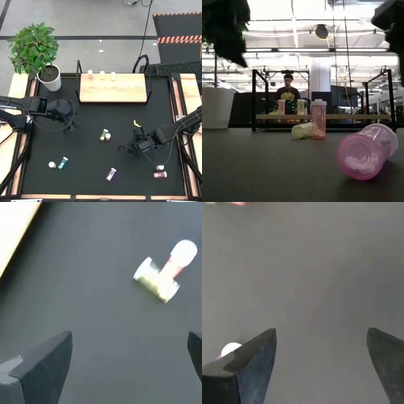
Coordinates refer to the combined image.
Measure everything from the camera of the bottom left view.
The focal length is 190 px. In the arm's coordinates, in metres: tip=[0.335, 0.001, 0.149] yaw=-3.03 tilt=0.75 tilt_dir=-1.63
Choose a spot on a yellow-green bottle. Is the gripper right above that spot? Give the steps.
Yellow-green bottle: at (156, 280)
Where the gripper would land: (102, 367)
Offset right in the image ≈ 0.075 m
Offset up in the image ≈ 0.120 m
Image right, in the arm's axes = (cos(yaw), sin(yaw)) = (cos(-3.03), sin(-3.03)) = (-0.994, -0.111)
Image up, in the arm's axes = (-sin(yaw), cos(yaw)) = (0.111, -0.994)
Move = offset right × image right + offset up × image up = 0.075 × (-0.994, -0.111) + 0.120 × (0.111, -0.994) = (-0.061, -0.128) m
Goal = tip + move = (0.335, 0.001) + (-0.061, -0.128) = (0.274, -0.127) m
Distance to move = √((-0.061)² + (-0.128)²) = 0.142 m
Lined up (within 0.02 m)? 0.142 ≥ 0.02, so no
